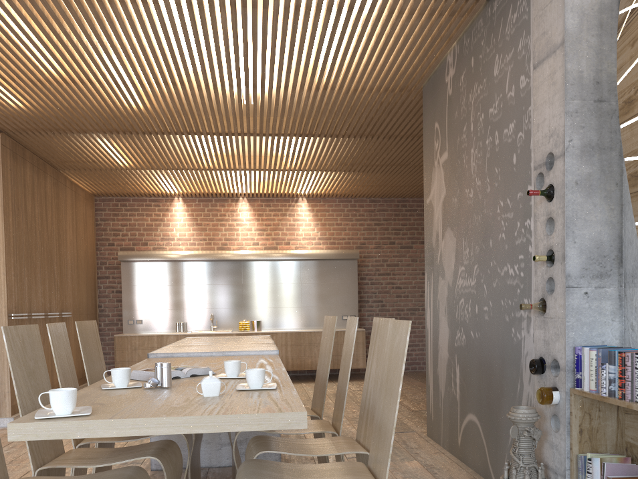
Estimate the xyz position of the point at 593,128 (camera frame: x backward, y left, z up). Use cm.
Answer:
(-313, -142, 56)

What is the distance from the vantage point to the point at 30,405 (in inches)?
106

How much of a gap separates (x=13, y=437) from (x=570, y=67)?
3041 mm

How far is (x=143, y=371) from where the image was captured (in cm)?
307

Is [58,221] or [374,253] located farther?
[374,253]

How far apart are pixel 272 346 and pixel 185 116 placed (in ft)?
9.13

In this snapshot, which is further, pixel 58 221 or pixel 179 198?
pixel 179 198

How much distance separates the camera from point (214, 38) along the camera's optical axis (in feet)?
15.3

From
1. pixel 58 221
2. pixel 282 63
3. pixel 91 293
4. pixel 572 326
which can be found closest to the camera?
pixel 572 326

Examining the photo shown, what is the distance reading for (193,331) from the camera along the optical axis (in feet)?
32.7

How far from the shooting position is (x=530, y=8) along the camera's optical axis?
3.57 m

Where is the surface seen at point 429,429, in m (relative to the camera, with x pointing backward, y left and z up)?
(-5.28, -1.04, -1.76)

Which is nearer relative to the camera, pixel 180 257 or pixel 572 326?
pixel 572 326

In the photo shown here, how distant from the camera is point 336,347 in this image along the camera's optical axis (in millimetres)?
9642

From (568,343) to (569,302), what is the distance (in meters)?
0.21

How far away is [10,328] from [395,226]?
889 centimetres

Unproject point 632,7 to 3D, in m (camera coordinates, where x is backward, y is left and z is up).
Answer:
(-2.92, -1.47, 1.07)

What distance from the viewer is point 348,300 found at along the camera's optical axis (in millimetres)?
10407

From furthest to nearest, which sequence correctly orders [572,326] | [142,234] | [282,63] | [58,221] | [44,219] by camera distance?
[142,234] → [58,221] → [44,219] → [282,63] → [572,326]

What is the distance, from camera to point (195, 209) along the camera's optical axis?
10.7m

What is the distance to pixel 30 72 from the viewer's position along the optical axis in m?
5.22

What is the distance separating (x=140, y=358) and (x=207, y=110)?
472cm

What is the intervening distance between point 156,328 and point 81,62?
5764 millimetres
